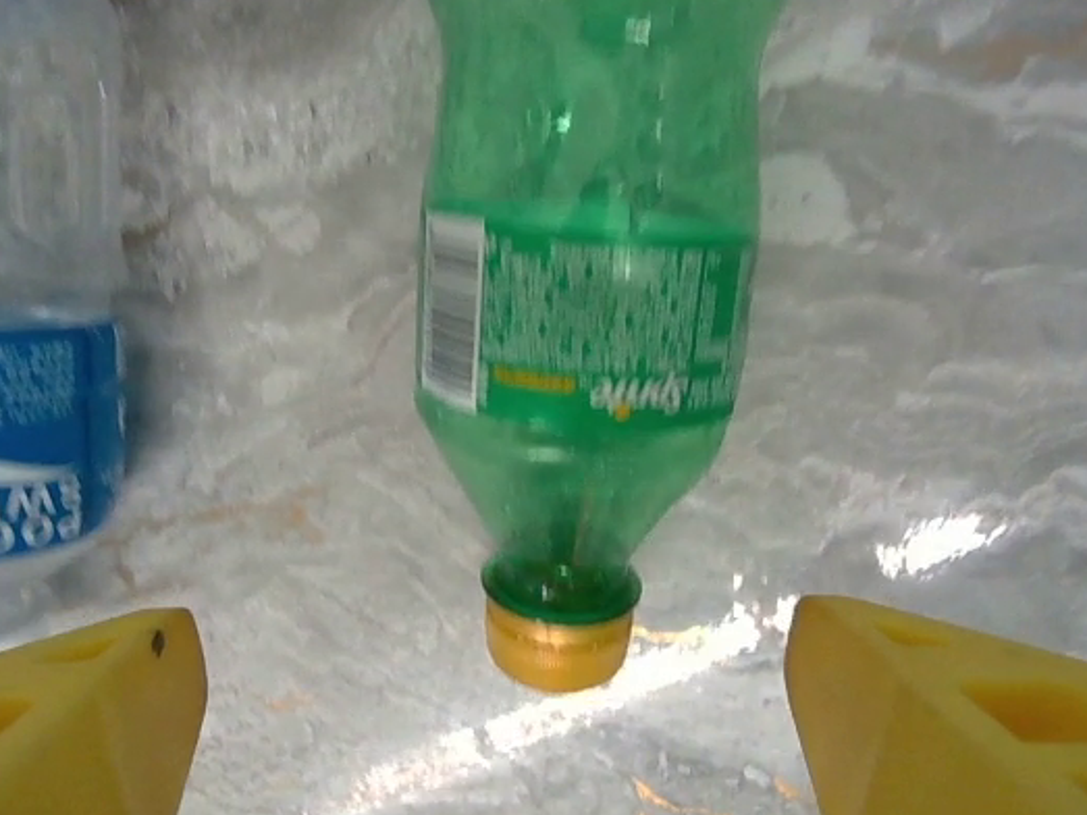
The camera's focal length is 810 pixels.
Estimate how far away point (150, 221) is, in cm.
20.2
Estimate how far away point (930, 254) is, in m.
0.17
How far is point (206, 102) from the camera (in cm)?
19.6
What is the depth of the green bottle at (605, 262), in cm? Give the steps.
Physical size ≈ 5.5 cm
Endpoints: (421, 259), (751, 265)
Size in the image = √((751 - 421)² + (265 - 259)²) = 330 px
Depth = focal length × physical size / size in the image = 810 × 5.5 / 330 = 13.5 cm
